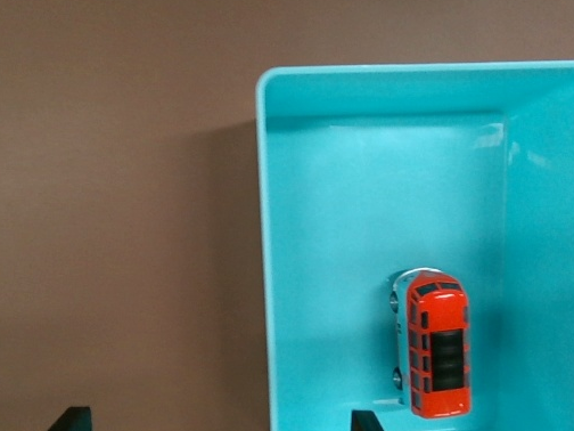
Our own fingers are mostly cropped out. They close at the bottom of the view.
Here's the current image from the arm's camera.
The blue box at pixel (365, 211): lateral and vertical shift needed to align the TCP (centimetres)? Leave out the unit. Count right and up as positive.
+11.1, +7.4

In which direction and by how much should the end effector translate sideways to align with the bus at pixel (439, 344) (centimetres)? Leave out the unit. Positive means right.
+16.0

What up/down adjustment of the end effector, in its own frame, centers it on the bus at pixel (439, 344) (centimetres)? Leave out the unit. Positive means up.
-3.1

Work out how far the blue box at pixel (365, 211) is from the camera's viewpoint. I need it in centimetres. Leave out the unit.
39.0

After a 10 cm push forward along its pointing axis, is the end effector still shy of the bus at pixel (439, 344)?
yes

